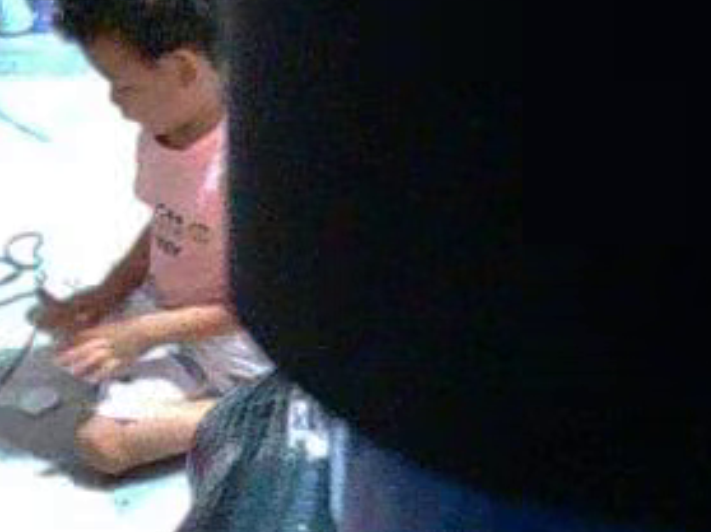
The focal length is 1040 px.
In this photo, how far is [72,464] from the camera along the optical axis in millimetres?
1235

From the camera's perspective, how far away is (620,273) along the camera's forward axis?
0.04 m

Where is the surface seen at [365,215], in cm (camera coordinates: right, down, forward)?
(0.0, -0.2, 4.8)

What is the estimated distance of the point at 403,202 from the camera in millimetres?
47

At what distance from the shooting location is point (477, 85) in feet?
0.15

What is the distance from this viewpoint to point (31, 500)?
1185 mm

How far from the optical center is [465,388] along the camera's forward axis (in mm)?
48

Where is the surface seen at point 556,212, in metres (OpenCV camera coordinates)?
(0.009, -0.002, 0.044)

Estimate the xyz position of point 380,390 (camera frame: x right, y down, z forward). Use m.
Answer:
(0.001, 0.006, 0.049)

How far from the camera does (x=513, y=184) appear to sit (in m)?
0.04

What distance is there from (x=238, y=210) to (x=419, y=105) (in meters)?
0.01

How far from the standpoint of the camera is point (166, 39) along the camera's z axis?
1069mm

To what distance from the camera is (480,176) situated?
0.04 m
